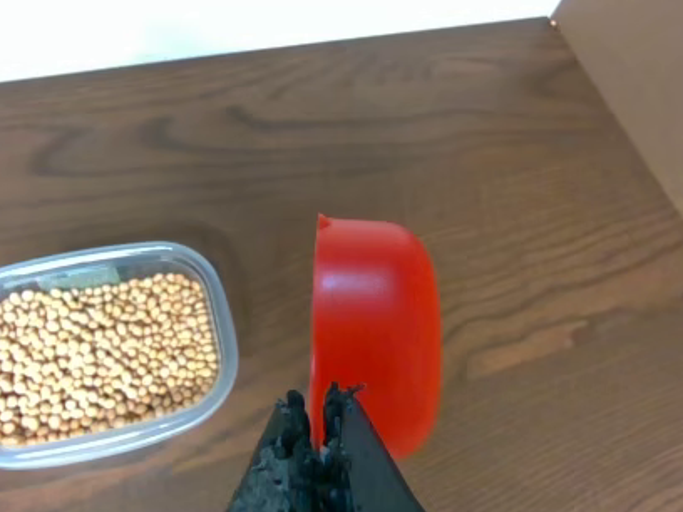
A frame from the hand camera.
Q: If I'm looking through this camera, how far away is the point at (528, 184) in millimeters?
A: 546 mm.
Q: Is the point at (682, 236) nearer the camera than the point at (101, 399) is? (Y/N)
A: N.
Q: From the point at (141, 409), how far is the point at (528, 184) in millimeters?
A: 412 mm.
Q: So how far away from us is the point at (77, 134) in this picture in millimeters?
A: 444 mm.
